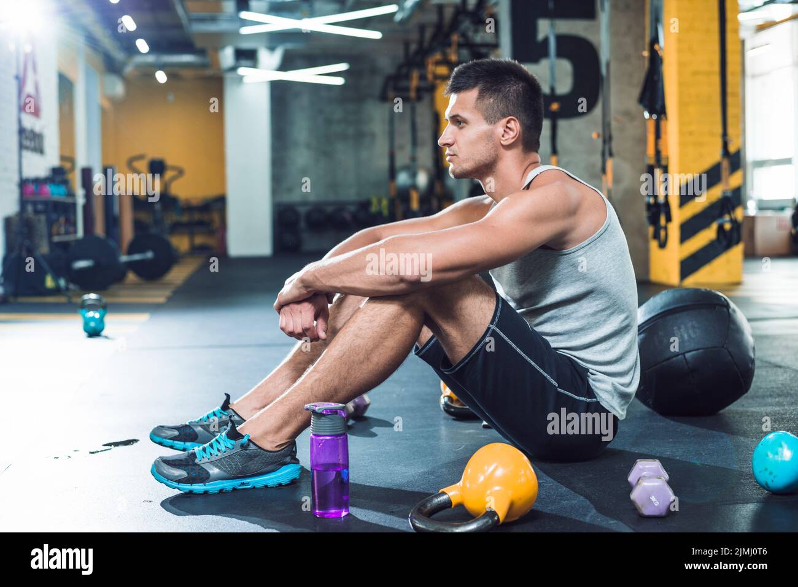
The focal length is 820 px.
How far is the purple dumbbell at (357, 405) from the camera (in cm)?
265.4
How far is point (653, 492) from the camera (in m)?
1.675
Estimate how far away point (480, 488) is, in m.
1.624
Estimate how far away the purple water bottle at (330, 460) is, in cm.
171.1
